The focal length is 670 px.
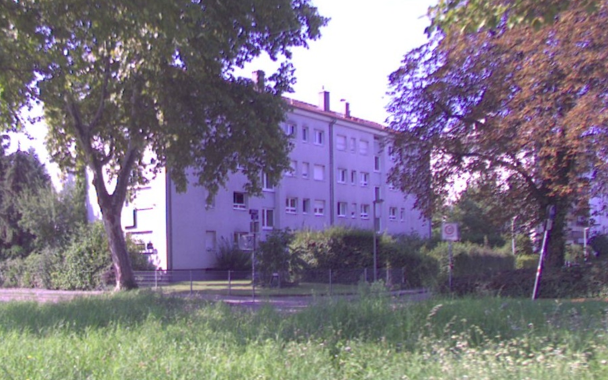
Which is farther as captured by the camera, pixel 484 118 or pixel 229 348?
pixel 484 118

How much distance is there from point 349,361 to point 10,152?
1634 inches

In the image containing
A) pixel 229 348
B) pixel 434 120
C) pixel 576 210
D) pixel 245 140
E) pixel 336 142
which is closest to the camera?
pixel 229 348

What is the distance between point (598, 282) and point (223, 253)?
86.0ft

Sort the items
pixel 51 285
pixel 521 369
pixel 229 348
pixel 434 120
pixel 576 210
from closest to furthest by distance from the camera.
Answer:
pixel 521 369
pixel 229 348
pixel 434 120
pixel 576 210
pixel 51 285

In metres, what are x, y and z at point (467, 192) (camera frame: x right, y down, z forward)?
(6.78, 0.16, 30.28)

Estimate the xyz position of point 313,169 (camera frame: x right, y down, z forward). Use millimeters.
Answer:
(610, -1510, 55199)

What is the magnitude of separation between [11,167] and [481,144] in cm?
3111

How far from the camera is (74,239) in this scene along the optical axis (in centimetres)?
3820

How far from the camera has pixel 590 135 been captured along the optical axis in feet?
76.0

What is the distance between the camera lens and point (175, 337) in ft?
26.5

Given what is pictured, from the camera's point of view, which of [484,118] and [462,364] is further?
[484,118]

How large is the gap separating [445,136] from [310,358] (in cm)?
2070

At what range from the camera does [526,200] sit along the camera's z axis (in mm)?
26343

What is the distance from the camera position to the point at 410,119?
2551 centimetres

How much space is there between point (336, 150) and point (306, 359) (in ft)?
170

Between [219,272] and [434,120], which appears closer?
[434,120]

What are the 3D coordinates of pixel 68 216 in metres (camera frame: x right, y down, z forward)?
(-14.81, 1.51, 40.68)

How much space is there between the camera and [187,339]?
6.91 metres

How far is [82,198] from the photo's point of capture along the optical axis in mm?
45229

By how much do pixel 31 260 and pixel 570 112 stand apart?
31.9 m

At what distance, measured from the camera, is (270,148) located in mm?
31521

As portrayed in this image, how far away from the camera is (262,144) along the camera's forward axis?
29.0m
